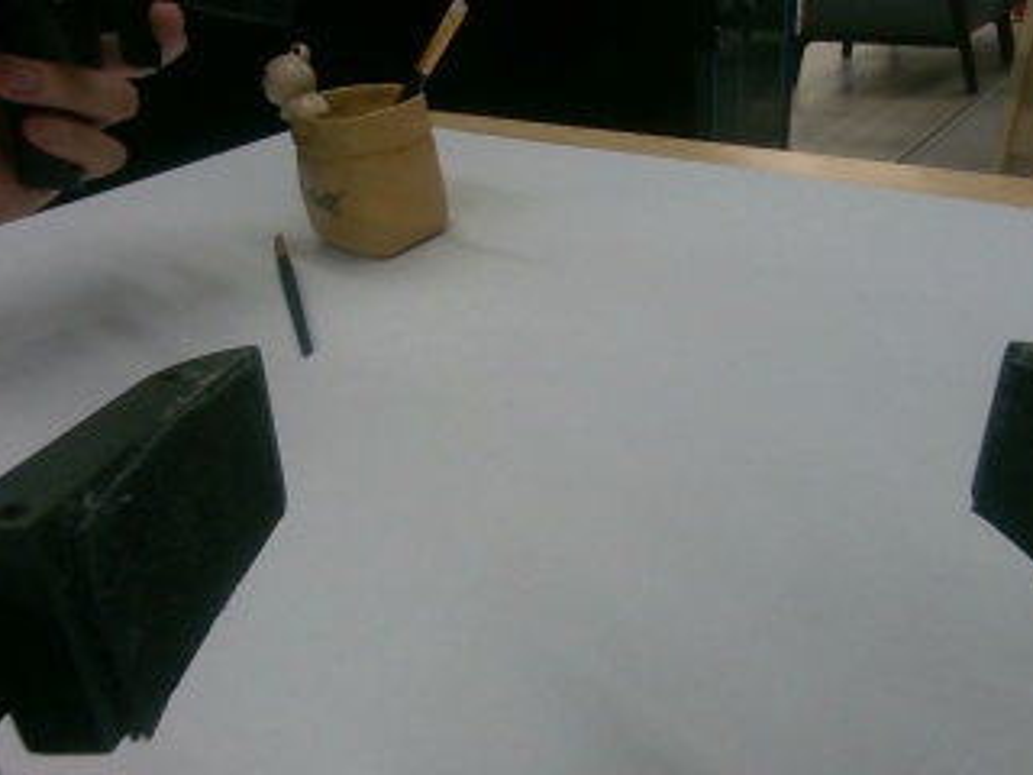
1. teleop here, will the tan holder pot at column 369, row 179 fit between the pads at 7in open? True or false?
true
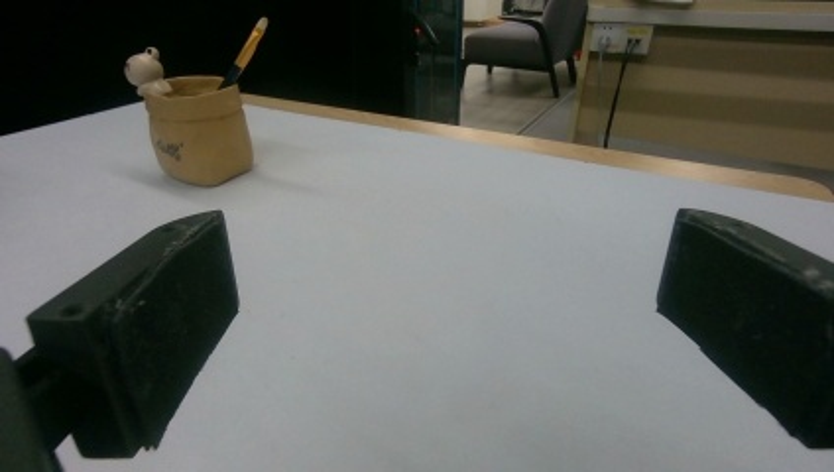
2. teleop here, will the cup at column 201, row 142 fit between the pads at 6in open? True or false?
true
